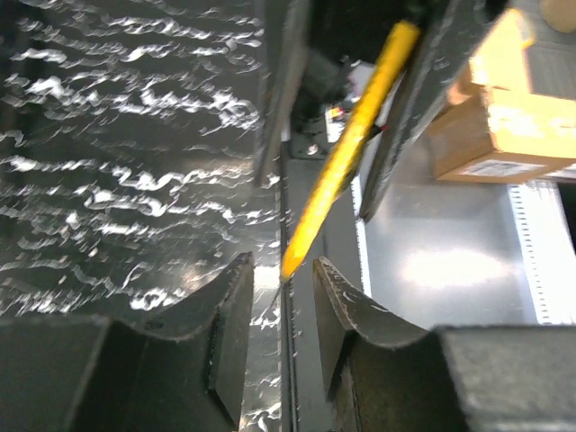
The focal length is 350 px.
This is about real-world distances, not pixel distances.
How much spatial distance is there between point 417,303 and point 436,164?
10.29 inches

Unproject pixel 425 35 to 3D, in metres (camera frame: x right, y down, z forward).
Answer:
(0.043, -0.059, 0.111)

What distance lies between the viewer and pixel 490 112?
1.774ft

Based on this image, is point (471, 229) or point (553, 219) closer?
point (471, 229)

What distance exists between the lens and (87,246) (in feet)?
1.542

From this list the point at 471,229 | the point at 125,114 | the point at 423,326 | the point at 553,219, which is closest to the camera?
the point at 125,114

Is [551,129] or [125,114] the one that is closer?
[125,114]

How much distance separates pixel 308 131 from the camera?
59.8 cm

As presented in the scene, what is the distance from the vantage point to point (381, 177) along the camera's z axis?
127mm

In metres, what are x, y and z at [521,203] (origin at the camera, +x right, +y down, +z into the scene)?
(0.466, -0.031, 0.697)

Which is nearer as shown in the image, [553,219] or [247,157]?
[247,157]

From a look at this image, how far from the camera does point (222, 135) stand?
1.856 feet

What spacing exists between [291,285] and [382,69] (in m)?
0.439

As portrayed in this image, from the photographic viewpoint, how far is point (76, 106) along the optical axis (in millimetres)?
516

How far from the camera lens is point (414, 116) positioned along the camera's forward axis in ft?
0.386

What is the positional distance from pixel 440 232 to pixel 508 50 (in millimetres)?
379

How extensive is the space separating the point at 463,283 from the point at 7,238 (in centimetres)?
69.2

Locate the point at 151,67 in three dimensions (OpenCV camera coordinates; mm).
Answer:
(-223, -245, 564)

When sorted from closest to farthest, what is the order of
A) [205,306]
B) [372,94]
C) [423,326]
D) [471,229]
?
[205,306]
[372,94]
[423,326]
[471,229]

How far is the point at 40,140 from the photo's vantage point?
1.606 ft

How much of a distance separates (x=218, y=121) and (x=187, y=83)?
0.083m

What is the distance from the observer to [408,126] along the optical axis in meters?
0.119
